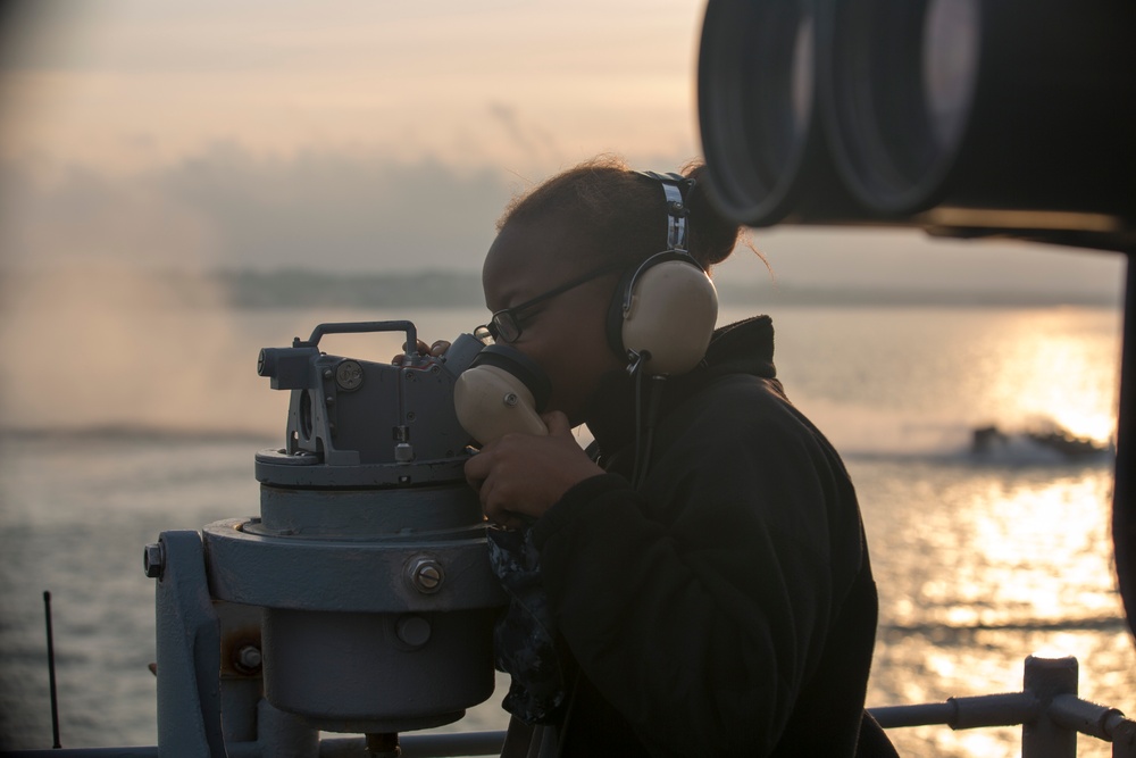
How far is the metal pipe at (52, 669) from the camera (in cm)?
281.2
